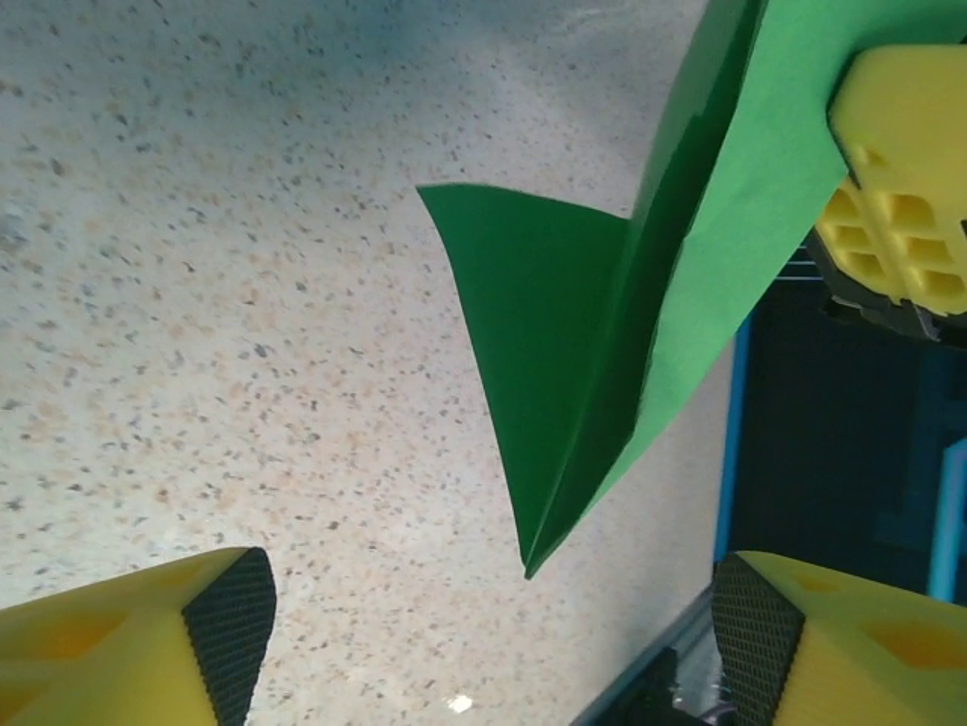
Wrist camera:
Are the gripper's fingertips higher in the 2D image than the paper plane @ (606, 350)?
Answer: No
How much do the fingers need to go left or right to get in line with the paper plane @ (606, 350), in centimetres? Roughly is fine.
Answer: 2 to the right
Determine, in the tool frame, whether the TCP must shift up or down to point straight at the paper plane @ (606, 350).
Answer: up
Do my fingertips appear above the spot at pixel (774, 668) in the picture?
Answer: Yes
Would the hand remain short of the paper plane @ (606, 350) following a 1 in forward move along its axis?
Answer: Yes
